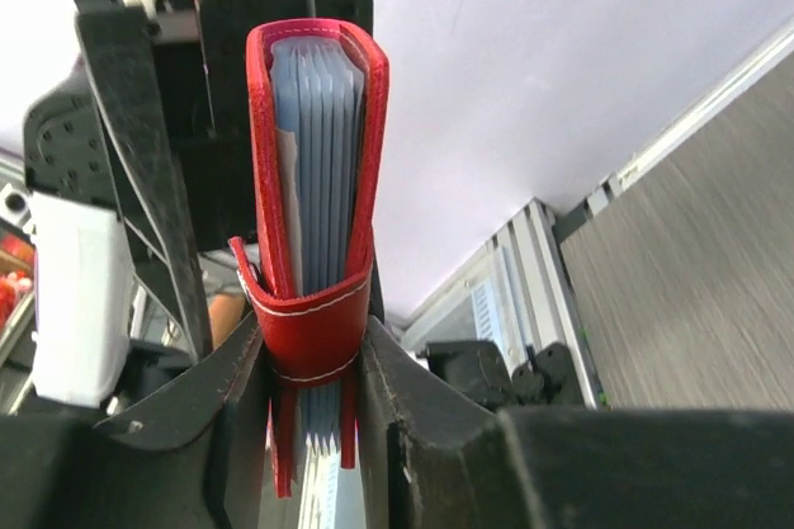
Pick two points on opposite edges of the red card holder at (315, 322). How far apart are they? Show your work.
Physical size: about 10.6 cm
Edge pixels: (281, 495), (321, 20)
Size in the image = sqrt((321 - 281)^2 + (495 - 20)^2) = 477 px
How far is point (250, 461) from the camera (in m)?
0.096
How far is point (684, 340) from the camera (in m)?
0.418
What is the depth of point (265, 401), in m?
0.119
